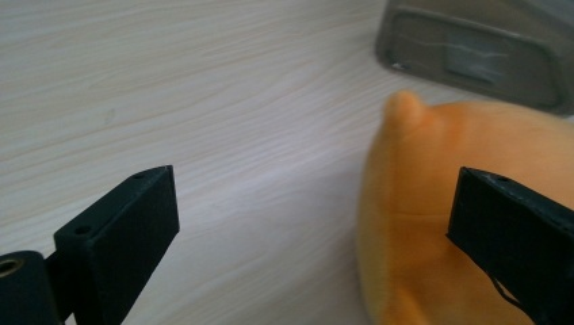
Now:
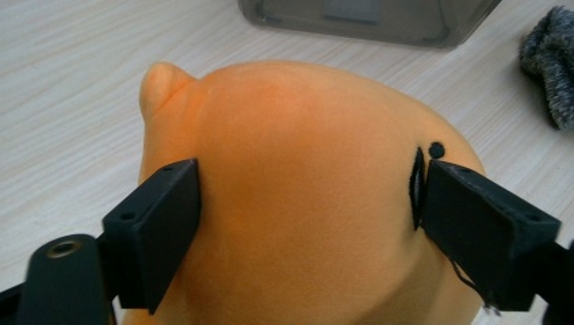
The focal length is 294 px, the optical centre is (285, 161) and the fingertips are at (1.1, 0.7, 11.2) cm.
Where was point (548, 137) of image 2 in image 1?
out of view
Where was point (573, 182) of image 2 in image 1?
out of view
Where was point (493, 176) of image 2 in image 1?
out of view
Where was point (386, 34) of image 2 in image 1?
[505, 94]
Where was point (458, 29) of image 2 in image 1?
[571, 99]
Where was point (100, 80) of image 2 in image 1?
[258, 93]
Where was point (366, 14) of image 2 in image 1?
[484, 74]
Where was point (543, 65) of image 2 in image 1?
out of view
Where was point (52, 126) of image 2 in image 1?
[220, 126]
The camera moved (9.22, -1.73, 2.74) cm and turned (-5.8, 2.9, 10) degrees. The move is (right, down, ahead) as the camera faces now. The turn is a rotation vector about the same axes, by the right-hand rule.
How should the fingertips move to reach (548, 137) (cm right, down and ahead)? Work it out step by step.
Match in image 1: out of view, so can't triangulate
Estimated depth ≈ 21.0 cm
Right of the camera ≈ 19.0 cm
Down from the camera ≈ -1.8 cm
From the fingertips = (right, down, depth) - fingertips = (19.0, -1.8, 21.0) - (1.1, 0.7, 11.2) = (17.9, -2.5, 9.8) cm
Between the fingers? no
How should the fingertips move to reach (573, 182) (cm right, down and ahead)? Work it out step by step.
Match in image 1: out of view, so can't triangulate
Estimated depth ≈ 19.4 cm
Right of the camera ≈ 19.2 cm
Down from the camera ≈ 1.3 cm
From the fingertips = (right, down, depth) - fingertips = (19.2, 1.3, 19.4) - (1.1, 0.7, 11.2) = (18.1, 0.6, 8.2) cm
Between the fingers? no
